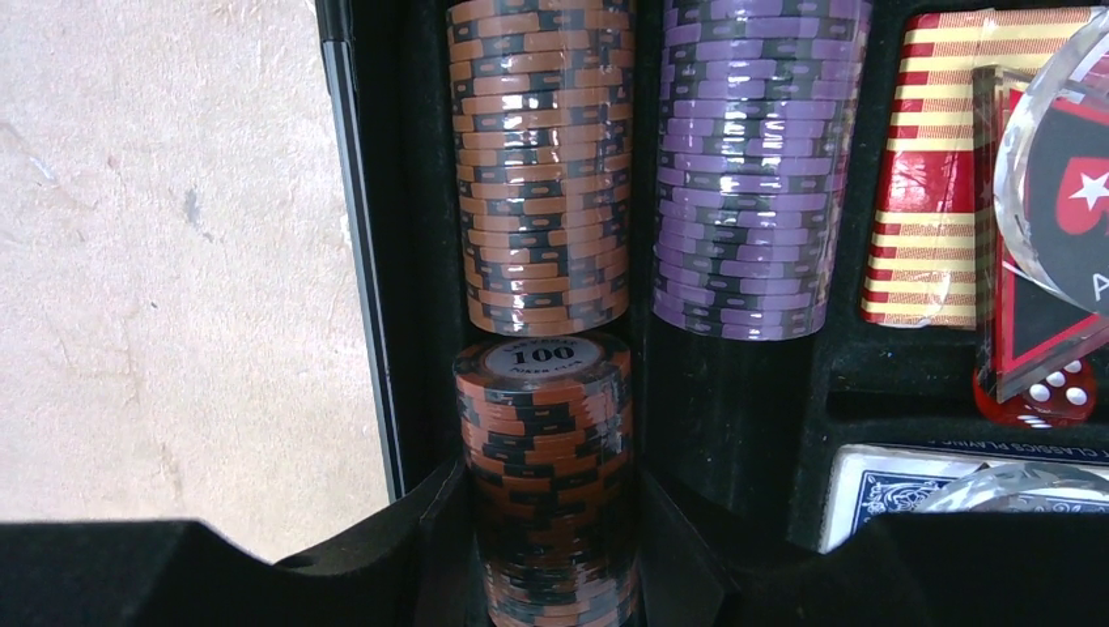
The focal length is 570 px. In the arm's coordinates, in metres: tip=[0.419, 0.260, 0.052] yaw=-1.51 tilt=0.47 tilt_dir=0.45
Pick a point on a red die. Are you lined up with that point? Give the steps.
Red die: at (1057, 401)
Going straight down, the gripper lands at: (555, 460)
Offset right in the picture: about 0.116 m
Offset up in the picture: about 0.021 m
Picture right, in the arm's axes = (cos(yaw), sin(yaw)) = (cos(-1.51), sin(-1.51)) = (0.061, -0.998)
Picture up, in the arm's axes = (-sin(yaw), cos(yaw)) = (0.998, 0.061)
Move = offset right * picture right + offset up * picture up = 0.116 * (0.061, -0.998) + 0.021 * (0.998, 0.061) = (0.028, -0.114) m
New position = tip + move = (0.419, 0.260) + (0.028, -0.114) = (0.447, 0.146) m
Length of the move = sqrt(0.028^2 + (-0.114)^2) = 0.117 m
Lined up (within 0.02 m)? 0.117 >= 0.02, so no
